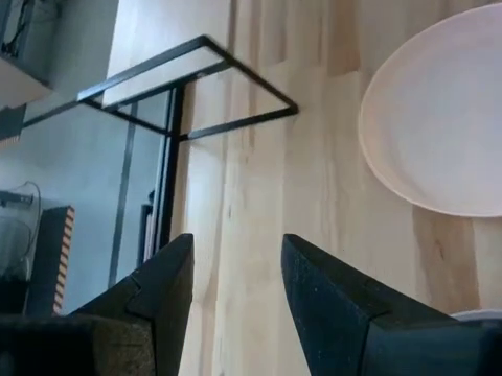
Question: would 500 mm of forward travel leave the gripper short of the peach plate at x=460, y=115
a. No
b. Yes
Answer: a

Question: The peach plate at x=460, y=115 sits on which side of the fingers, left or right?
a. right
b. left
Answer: a

